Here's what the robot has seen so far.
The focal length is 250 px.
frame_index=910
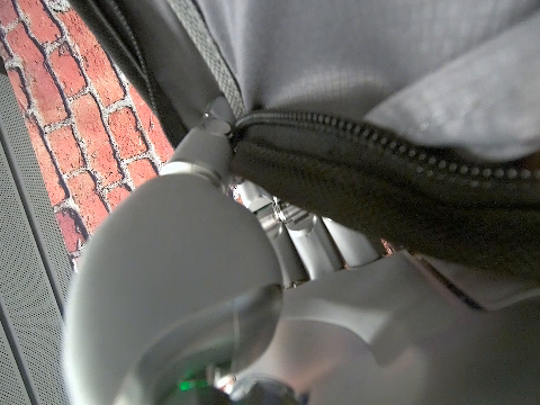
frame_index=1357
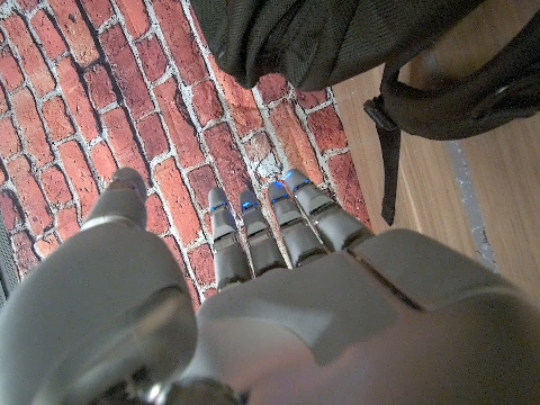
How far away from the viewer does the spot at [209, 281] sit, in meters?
approximately 0.541 m
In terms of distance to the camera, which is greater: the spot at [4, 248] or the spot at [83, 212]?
the spot at [4, 248]
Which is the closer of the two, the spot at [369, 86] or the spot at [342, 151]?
the spot at [369, 86]
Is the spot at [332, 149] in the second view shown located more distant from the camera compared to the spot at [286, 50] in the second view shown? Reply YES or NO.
YES
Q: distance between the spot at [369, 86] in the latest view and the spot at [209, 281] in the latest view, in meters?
approximately 0.444 m
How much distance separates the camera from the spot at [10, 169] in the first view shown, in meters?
approximately 1.209 m
